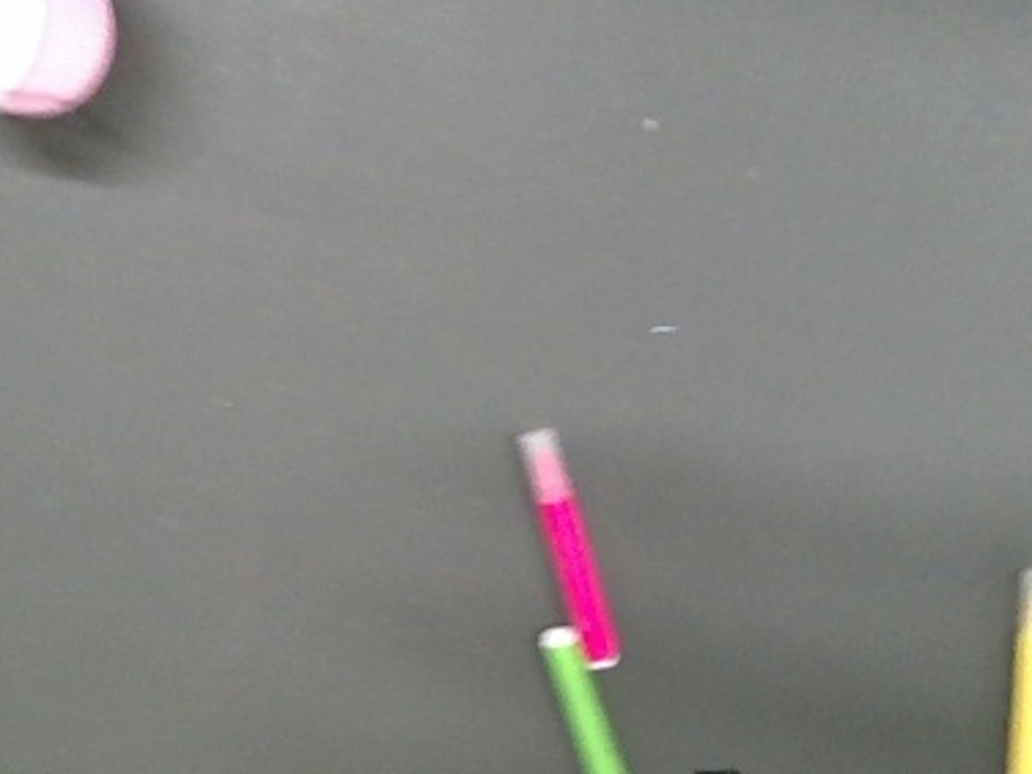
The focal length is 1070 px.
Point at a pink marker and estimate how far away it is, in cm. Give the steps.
Pixel: (555, 498)
Endpoints: (534, 431), (606, 664)
Span in pixels = √((606 - 534)² + (664 - 431)²) = 244 px
Real span ≈ 13.1 cm
Distance from the camera = focal length × real span / span in pixels = 1070 × 13.1 / 244 = 57.4 cm
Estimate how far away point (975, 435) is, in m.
0.53
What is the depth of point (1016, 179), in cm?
49.8
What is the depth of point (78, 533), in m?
0.55
